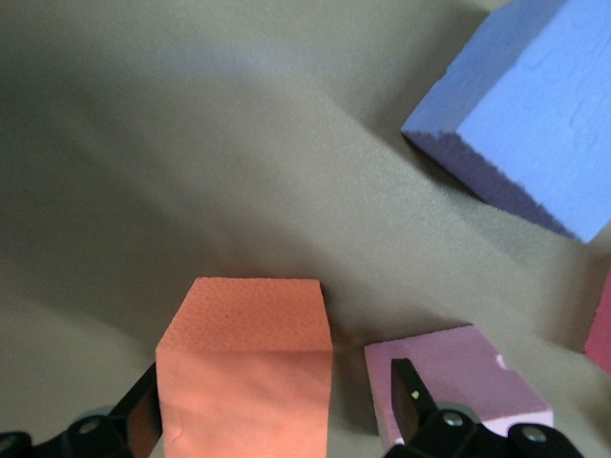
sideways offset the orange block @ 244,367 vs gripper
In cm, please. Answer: left 1.0 centimetres
